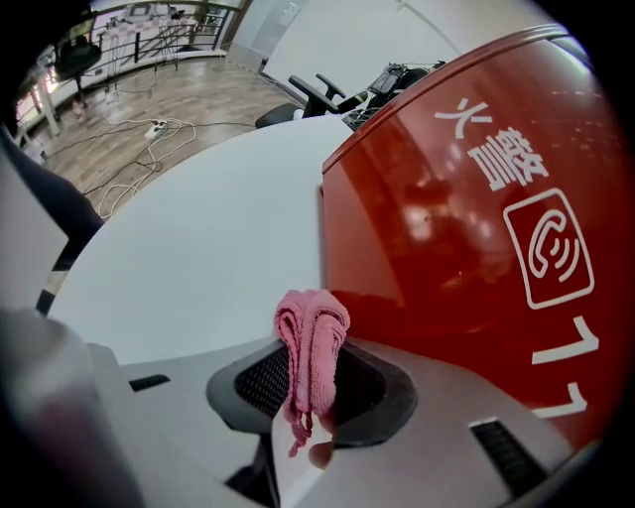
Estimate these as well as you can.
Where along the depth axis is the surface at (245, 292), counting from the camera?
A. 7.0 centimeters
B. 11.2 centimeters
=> B. 11.2 centimeters
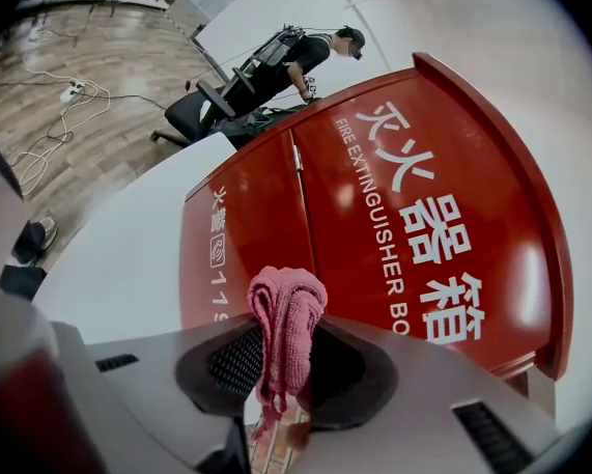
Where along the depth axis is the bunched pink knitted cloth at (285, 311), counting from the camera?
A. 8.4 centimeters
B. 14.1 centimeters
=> A. 8.4 centimeters
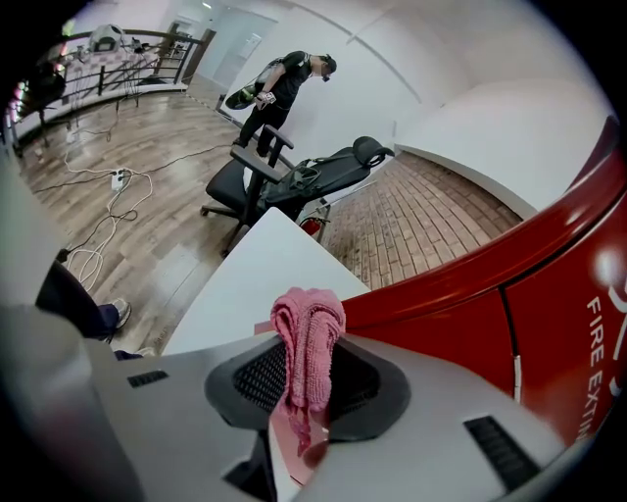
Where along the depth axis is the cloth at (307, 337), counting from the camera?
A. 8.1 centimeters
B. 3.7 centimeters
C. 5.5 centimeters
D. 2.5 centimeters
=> A. 8.1 centimeters
